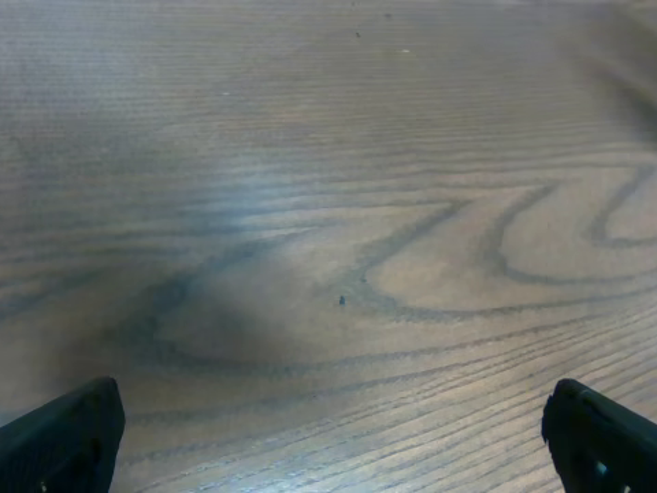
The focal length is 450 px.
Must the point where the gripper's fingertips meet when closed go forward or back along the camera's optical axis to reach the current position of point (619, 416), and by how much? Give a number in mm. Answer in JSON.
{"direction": "back", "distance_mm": 21}

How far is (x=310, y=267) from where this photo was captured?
240 millimetres

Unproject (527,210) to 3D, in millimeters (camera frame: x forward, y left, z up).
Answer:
(303, -137, 25)

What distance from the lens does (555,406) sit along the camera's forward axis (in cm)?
9.2

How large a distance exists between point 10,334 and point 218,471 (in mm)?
106

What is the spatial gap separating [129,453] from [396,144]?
226mm

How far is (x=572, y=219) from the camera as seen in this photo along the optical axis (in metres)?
0.312

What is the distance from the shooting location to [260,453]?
0.199 m

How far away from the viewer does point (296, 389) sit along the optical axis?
0.703 feet

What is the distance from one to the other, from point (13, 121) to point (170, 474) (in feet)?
0.616

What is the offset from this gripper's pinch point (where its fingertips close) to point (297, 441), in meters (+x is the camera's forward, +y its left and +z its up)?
(0.110, 0.014, -0.057)

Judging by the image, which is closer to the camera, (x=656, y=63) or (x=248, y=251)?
(x=248, y=251)

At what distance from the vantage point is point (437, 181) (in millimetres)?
289

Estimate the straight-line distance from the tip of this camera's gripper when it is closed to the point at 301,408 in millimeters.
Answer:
125

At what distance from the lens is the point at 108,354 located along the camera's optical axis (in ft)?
0.645

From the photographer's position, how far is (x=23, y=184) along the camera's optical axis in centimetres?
21.3

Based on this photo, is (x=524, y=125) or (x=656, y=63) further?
(x=656, y=63)

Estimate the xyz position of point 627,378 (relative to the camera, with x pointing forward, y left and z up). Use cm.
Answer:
(27.3, -18.7, -8.3)

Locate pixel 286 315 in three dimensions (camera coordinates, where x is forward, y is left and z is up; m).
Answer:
(0.227, 0.021, -0.035)

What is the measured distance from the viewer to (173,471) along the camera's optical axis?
0.187 meters

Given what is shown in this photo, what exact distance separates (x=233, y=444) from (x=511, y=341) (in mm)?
165

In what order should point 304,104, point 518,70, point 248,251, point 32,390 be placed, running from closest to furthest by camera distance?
point 32,390 < point 248,251 < point 304,104 < point 518,70

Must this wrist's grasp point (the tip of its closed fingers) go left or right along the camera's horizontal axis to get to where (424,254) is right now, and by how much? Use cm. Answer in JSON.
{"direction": "right", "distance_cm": 5.8}

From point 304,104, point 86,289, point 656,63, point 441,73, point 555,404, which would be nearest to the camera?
point 555,404

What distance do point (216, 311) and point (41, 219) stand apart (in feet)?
0.305

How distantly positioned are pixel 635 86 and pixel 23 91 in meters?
0.476
